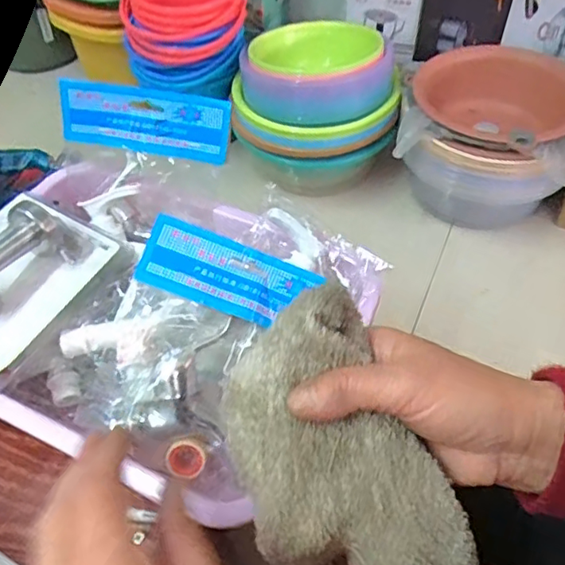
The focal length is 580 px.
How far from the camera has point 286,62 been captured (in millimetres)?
1151

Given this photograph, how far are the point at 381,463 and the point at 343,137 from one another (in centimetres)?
95.1

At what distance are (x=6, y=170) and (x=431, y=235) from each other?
0.859 metres

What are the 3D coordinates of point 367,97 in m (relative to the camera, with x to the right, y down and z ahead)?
(0.157, -0.344, 1.070)

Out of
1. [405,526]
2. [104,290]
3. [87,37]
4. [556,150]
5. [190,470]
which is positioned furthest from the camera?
[87,37]

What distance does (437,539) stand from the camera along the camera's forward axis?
0.888ft

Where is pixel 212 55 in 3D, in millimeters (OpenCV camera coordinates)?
(-138, -450, 1142)

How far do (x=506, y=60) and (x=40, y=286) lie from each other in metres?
1.056

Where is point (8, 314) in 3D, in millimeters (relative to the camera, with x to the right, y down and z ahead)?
(-193, 23, 407)

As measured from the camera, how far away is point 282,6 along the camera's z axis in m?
1.375

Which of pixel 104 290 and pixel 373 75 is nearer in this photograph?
pixel 104 290

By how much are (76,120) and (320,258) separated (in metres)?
0.229

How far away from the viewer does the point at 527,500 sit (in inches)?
11.60

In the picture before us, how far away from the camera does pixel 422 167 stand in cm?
110.1

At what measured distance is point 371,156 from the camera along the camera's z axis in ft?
3.852

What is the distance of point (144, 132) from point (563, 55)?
3.545ft

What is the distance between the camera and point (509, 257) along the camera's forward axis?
1166 mm

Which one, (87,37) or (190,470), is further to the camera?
(87,37)

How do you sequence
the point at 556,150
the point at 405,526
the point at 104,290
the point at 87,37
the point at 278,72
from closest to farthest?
1. the point at 405,526
2. the point at 104,290
3. the point at 556,150
4. the point at 278,72
5. the point at 87,37

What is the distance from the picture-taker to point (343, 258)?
417 millimetres

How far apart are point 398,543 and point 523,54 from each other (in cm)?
111.9

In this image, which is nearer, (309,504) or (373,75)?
(309,504)

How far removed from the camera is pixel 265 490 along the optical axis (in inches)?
10.55
